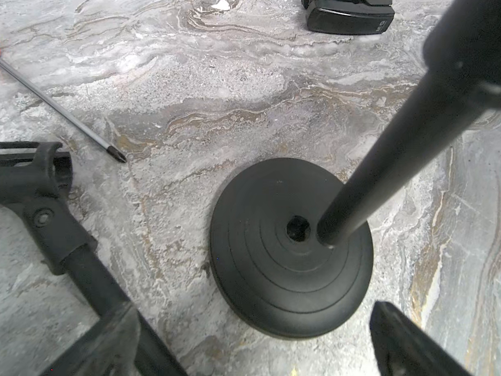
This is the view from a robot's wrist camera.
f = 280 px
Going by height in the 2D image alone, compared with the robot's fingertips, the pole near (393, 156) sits higher.
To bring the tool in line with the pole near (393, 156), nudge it right.
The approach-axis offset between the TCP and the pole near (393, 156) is 0.010 metres.
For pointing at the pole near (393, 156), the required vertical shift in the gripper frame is up.
